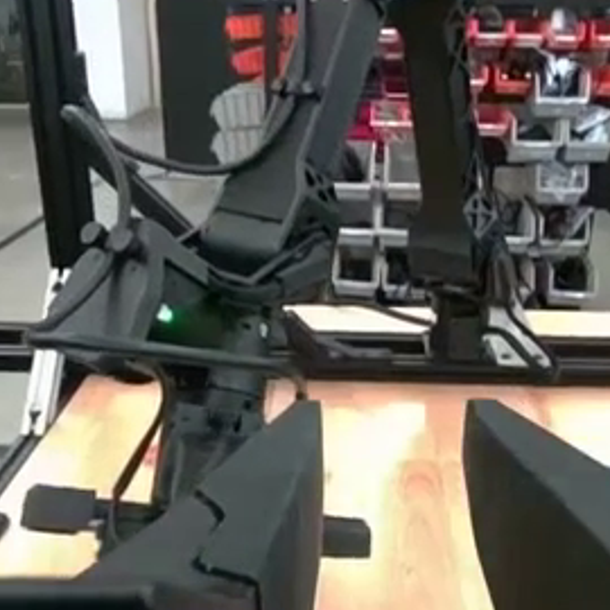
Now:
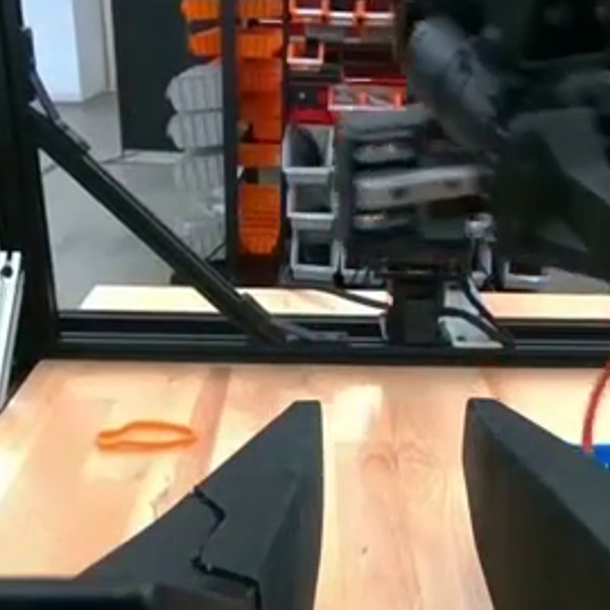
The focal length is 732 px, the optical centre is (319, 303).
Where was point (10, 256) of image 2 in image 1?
[61, 273]
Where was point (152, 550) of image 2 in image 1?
on the gripper
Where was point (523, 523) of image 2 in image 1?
on the gripper
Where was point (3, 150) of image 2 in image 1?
[56, 170]
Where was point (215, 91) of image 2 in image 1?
[258, 108]
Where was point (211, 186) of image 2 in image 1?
hidden
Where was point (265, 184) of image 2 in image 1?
hidden
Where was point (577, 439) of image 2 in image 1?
out of view
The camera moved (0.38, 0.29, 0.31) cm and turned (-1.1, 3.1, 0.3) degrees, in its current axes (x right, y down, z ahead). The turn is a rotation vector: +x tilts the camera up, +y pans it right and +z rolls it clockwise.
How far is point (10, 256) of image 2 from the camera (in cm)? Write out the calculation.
In image 1: (61, 273)
Lens distortion: small
Without the rotation = (61, 273) rotated by (1.1, -3.1, -0.3) degrees = (15, 260)
Shift in x = 15 − 10 = 5 px, too small to triangulate
Depth by eye ≈ 64.6 cm
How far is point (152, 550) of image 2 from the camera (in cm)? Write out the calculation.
In image 1: it moves with the camera, so can't triangulate
Depth by eye ≈ 6.2 cm
